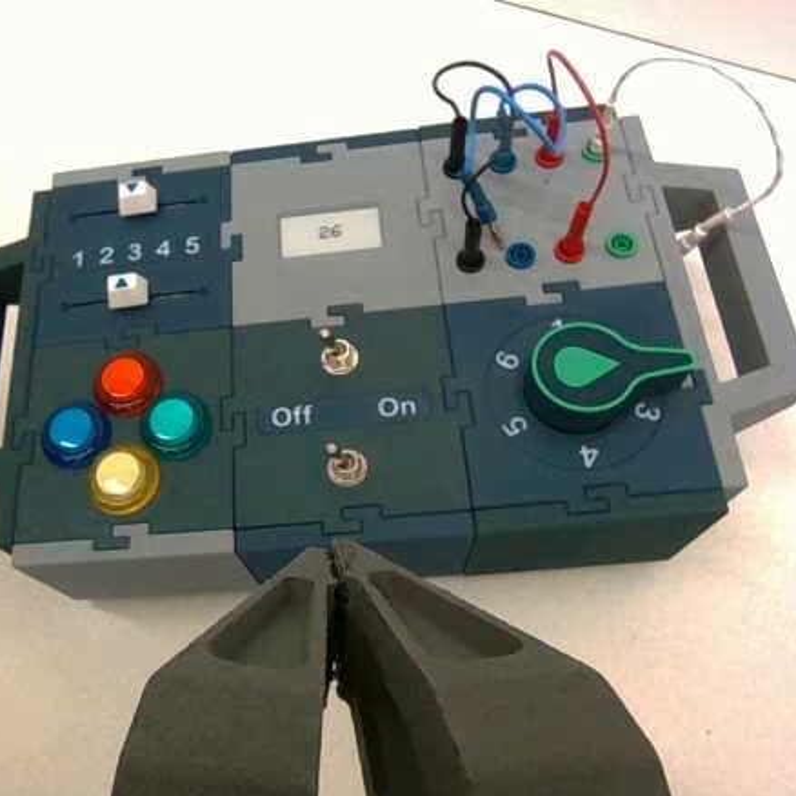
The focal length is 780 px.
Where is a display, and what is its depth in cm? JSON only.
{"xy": [329, 231], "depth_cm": 38.5}
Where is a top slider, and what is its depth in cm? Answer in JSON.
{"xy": [140, 197], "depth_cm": 39.6}
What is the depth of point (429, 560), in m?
0.347
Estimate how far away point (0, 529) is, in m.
0.346
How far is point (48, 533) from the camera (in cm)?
34.2
